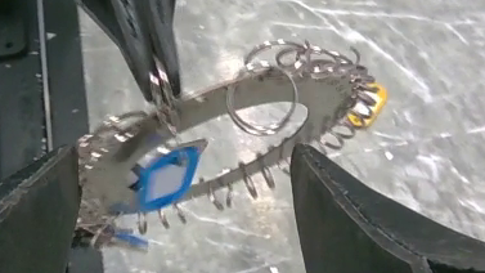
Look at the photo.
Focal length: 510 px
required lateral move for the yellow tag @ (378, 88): right
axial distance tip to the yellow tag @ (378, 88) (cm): 22.1
